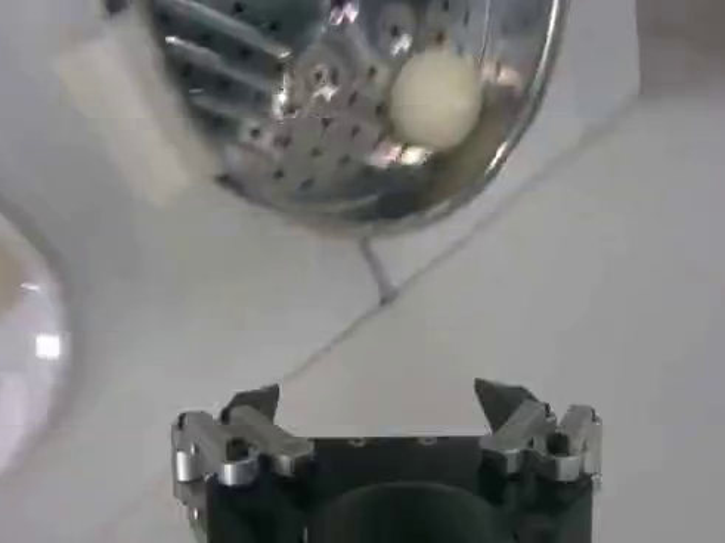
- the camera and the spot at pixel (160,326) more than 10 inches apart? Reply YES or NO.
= YES.
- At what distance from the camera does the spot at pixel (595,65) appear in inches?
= 27.9
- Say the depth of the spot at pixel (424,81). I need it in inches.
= 13.5
